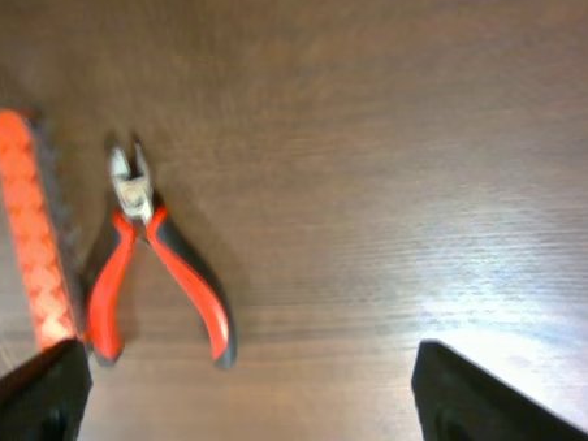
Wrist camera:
Check: the orange-and-black pliers lies to the left of the end effector?
Yep
How far forward, along the gripper's axis, is the orange-and-black pliers from the tips of the jaws, in cm? Reply in plain English.
That'd be 8.8 centimeters.
